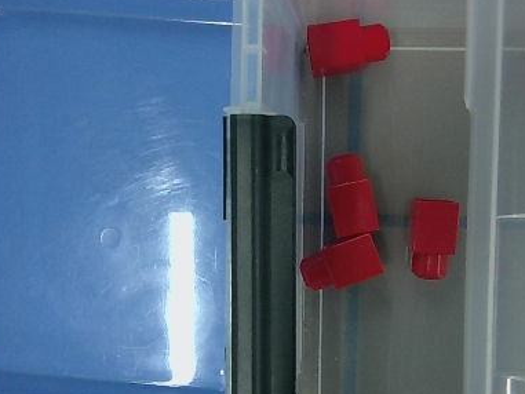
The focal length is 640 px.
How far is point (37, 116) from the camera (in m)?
0.494
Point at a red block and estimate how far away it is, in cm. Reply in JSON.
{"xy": [343, 47], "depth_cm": 44.9}
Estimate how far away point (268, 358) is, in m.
0.319
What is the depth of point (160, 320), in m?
0.500
